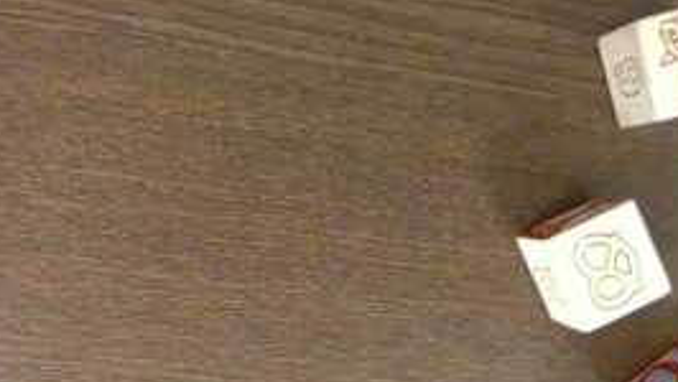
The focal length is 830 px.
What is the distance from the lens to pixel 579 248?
245 millimetres

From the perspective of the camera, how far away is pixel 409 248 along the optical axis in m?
0.272

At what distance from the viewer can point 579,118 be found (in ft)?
0.912

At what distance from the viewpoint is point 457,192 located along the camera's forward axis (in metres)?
0.274

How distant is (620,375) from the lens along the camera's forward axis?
0.277 meters

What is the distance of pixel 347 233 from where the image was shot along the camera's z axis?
10.64 inches

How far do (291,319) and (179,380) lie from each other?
0.042 metres

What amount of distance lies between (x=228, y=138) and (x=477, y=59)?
0.085m

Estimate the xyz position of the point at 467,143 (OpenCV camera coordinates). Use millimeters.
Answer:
(42, -15, 274)

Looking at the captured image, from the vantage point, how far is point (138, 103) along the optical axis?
265 millimetres

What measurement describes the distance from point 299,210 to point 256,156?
0.87 inches

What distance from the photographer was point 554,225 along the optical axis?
0.850 feet

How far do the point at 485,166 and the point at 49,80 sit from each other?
0.470ft

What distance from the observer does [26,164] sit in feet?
0.859

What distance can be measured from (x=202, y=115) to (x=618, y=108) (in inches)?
5.30

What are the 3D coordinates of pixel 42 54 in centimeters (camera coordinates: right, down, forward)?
(-9.5, -4.3, 26.3)

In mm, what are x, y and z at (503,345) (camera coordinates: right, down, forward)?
(54, 51, 274)
